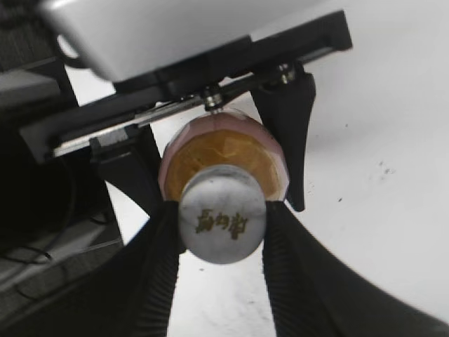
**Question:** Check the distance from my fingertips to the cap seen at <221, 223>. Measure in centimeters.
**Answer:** approx 1.1 centimeters

